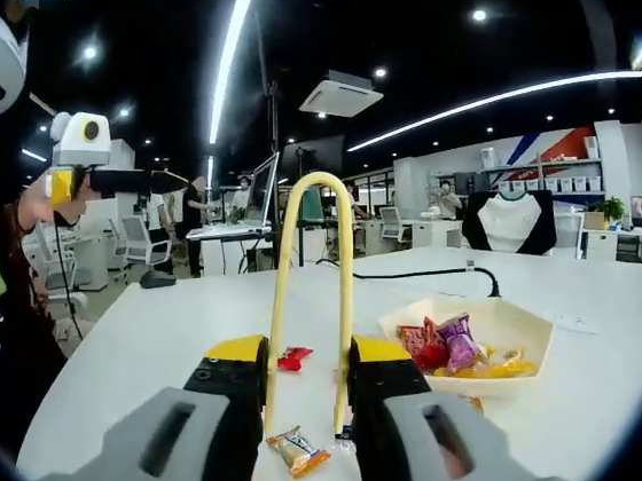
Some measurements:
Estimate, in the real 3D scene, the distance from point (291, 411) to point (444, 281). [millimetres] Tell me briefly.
Between point (291, 411) and point (444, 281), the distance is 457 mm.
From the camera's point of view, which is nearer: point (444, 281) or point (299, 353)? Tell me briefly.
Comparing point (444, 281) with point (299, 353), the nearer to the camera is point (299, 353).
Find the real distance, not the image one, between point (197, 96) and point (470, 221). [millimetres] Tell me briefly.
In the real scene, point (197, 96) and point (470, 221) are separated by 3636 mm, point to point.
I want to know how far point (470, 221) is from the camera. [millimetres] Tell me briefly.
The distance from the camera to point (470, 221) is 950 mm.
